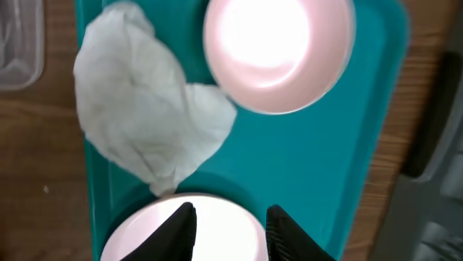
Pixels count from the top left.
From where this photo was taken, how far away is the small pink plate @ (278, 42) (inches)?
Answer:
Approximately 8.6 inches.
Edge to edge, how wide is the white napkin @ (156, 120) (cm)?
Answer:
Approximately 14.0 centimeters.
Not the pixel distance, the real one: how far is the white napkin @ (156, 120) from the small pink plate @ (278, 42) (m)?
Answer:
Approximately 0.133 meters.
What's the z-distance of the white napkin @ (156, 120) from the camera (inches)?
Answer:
Approximately 8.3 inches.
